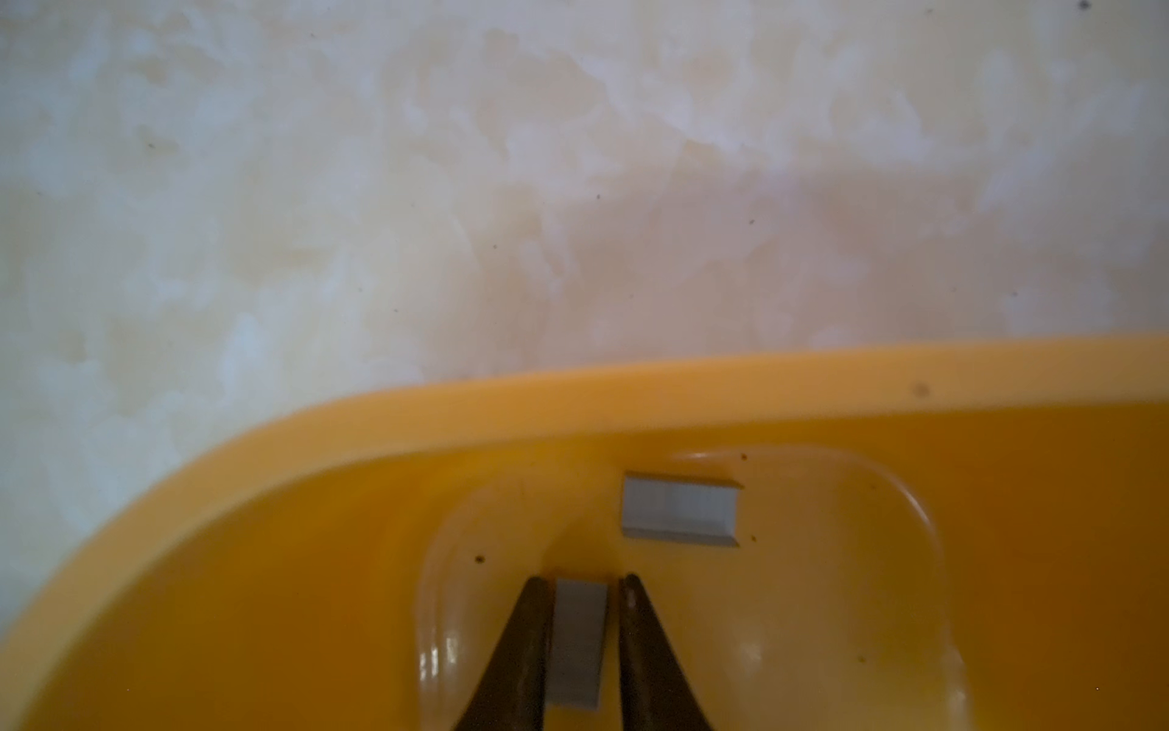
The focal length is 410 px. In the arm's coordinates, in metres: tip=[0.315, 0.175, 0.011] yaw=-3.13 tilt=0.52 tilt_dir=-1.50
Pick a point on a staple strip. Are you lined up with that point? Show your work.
Staple strip: pixel (575, 639)
Where the gripper would land: (576, 598)
Gap right in the image ≈ -0.001 m
Gap up in the image ≈ -0.008 m
Image right, in the arm's axes = (cos(yaw), sin(yaw)) = (cos(-3.13), sin(-3.13)) = (-1.000, -0.012)
Image up, in the arm's axes = (-sin(yaw), cos(yaw)) = (0.012, -1.000)
Move = gap right * image right + gap up * image up = -0.001 * (-1.000, -0.012) + (-0.008) * (0.012, -1.000) = (0.001, 0.008) m
Target = tip + move = (0.315, 0.175) + (0.001, 0.008) = (0.316, 0.183) m
Length of the move = sqrt(0.001^2 + 0.008^2) = 0.008 m
Lined up (within 0.02 m)? 0.008 < 0.02, so yes
